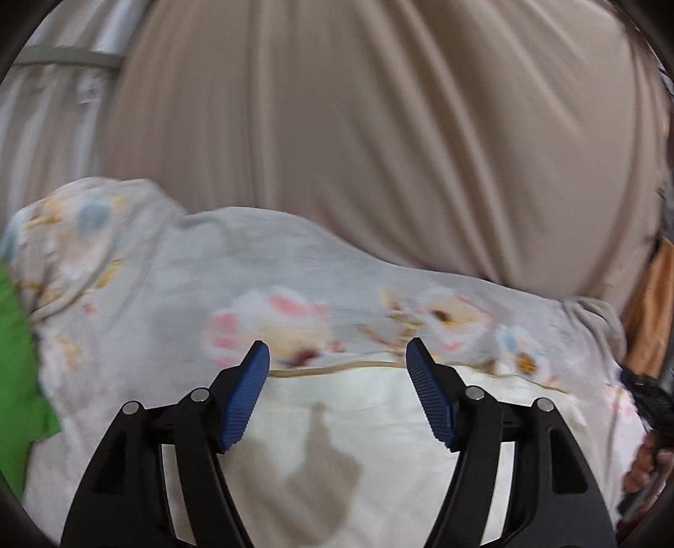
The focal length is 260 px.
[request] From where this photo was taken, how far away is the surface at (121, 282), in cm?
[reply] 31.7 cm.
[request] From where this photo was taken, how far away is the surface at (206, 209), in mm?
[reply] 516 mm.
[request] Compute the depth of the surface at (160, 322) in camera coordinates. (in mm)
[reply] 310 mm.
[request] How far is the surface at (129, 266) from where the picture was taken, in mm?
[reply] 340 mm.
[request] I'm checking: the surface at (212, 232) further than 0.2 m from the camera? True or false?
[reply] True.
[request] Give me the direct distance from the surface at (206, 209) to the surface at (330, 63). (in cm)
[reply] 39.6 cm.
